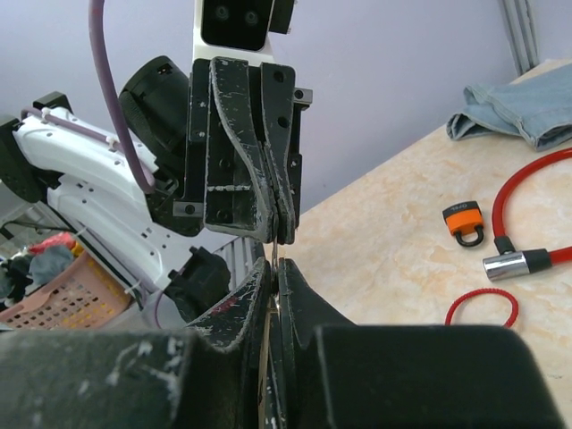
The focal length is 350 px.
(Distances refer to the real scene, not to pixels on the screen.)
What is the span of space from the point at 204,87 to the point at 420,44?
67.7 cm

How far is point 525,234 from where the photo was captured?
41.2 centimetres

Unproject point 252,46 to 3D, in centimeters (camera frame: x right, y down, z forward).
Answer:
(-2.2, -11.1, 22.5)

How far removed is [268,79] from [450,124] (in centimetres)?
55.0

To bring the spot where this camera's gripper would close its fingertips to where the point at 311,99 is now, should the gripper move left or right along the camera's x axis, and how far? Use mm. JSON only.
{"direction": "right", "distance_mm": 21}

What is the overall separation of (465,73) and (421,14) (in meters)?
0.165

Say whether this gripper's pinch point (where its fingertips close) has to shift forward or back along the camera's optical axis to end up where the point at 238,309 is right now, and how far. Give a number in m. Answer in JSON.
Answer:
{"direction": "back", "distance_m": 0.060}

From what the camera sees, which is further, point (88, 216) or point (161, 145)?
point (88, 216)

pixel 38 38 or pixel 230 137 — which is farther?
pixel 38 38

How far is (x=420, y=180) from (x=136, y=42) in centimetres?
56.8

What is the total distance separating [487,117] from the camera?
589mm

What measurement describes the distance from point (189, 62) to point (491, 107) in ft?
1.804

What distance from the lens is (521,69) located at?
768 millimetres

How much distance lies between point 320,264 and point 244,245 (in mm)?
261

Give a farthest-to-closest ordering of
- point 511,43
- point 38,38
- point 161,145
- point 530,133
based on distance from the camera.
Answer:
point 511,43 > point 38,38 > point 530,133 > point 161,145

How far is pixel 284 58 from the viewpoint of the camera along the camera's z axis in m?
0.697

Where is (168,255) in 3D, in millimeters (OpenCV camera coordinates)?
(-159, 51, 473)

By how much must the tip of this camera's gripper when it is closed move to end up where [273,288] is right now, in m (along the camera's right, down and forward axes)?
(0.000, 0.003, -0.033)

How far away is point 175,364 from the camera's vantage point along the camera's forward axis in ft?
0.104

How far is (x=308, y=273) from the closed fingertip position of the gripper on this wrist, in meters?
0.442

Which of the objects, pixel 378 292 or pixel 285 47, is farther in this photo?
pixel 285 47

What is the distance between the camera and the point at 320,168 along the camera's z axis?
31.64 inches

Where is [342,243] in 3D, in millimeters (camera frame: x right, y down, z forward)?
(97, 45, 599)

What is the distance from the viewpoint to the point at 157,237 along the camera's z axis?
47.2 centimetres

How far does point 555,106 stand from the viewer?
0.505m

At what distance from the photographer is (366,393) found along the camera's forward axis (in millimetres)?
30

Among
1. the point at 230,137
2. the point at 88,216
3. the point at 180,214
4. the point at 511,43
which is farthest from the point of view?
the point at 511,43
